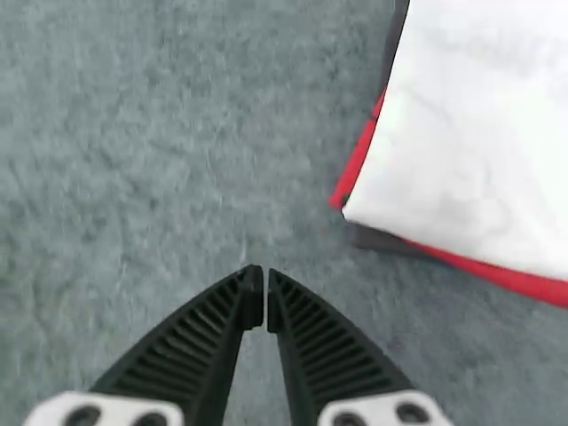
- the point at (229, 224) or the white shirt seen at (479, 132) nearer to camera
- The white shirt seen at (479, 132)
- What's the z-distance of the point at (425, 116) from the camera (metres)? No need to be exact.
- 0.21 m
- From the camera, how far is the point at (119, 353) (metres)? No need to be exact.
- 0.26 m
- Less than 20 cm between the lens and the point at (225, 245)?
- No
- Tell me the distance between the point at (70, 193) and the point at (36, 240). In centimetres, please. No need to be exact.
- 4 cm
